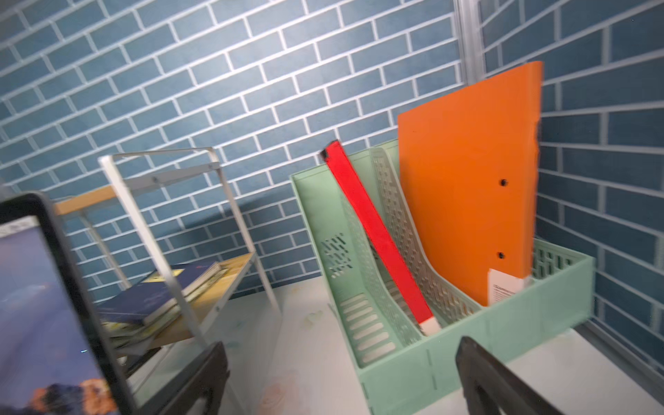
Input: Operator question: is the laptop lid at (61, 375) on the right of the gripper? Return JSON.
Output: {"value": false}
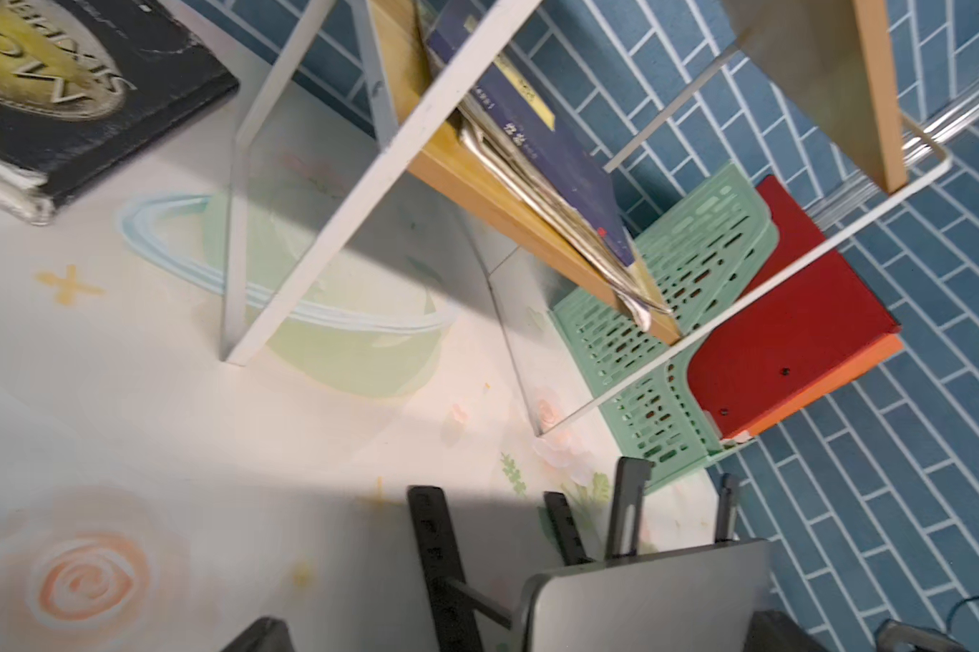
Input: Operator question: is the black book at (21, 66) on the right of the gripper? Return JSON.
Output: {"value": false}
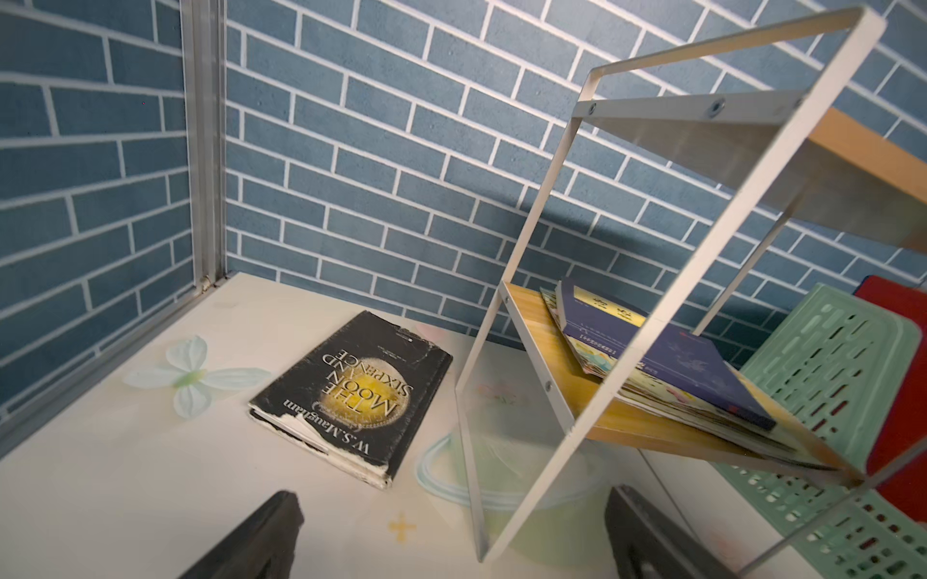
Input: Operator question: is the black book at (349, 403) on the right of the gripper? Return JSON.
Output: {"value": false}
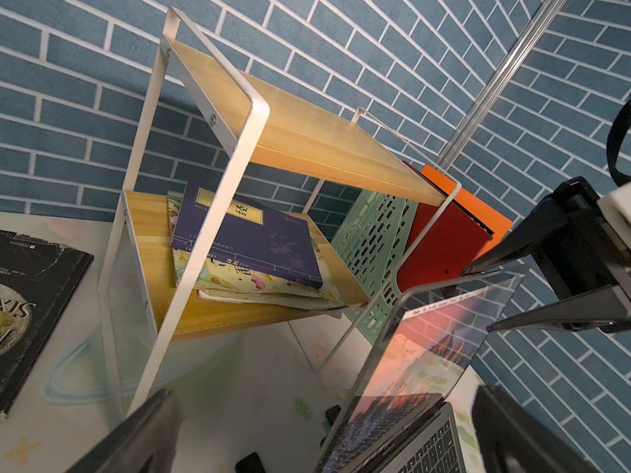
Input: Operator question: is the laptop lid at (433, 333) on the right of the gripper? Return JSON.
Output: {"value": true}
